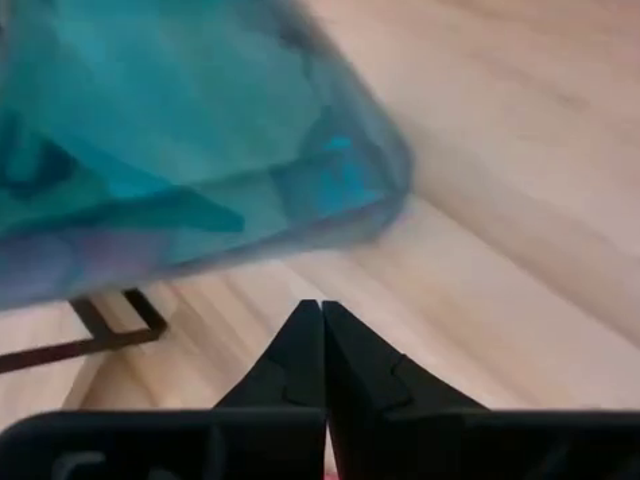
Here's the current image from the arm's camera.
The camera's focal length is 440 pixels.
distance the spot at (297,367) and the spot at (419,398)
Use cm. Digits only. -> 1.9
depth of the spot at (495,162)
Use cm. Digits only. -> 16.8
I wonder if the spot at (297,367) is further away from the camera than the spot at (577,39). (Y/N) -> N
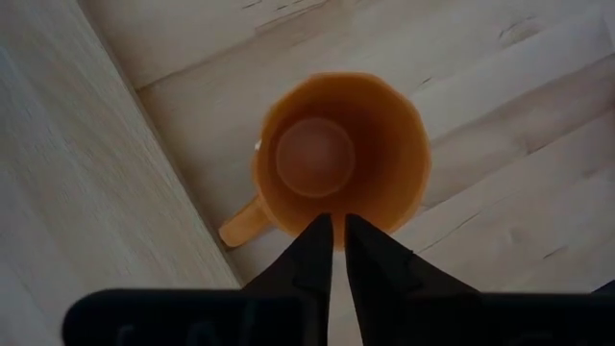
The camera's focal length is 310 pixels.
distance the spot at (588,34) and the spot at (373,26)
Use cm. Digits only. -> 19.6
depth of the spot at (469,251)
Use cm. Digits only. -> 27.6
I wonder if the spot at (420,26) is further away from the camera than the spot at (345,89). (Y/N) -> Y
